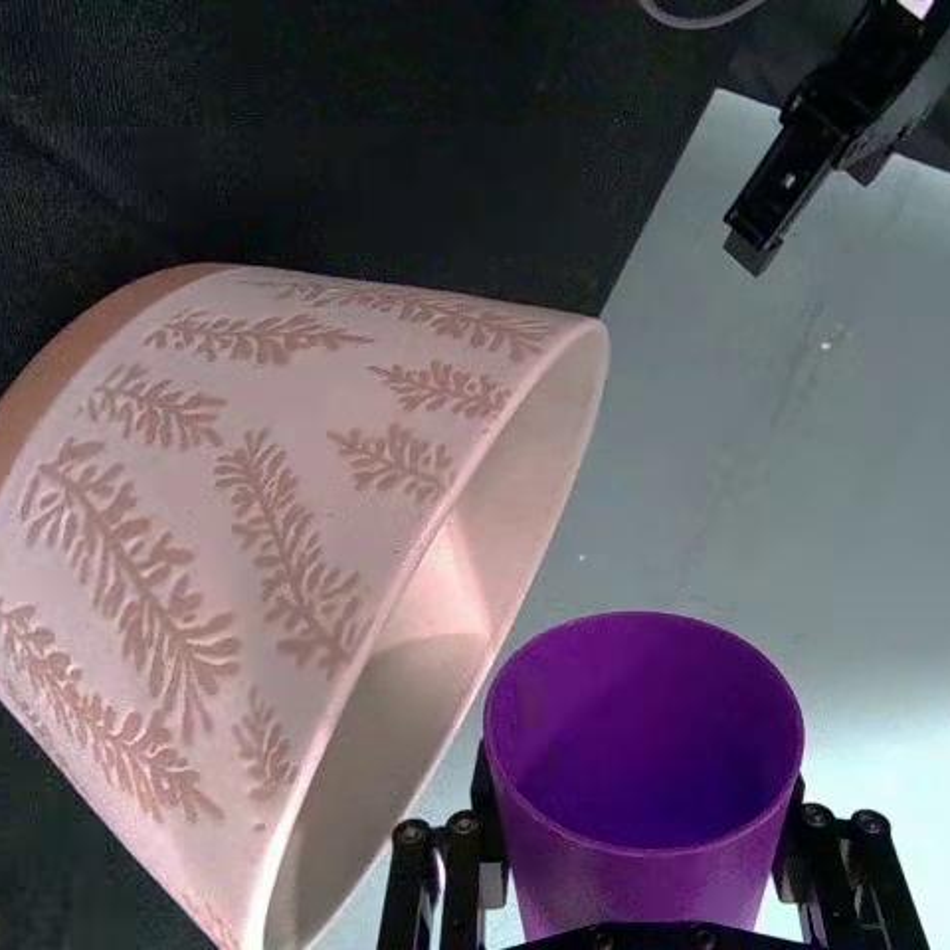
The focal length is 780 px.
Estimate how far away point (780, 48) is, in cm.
78.4
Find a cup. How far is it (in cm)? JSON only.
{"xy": [252, 515], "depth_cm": 10.3}
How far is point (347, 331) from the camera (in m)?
0.122
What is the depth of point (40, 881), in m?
0.204
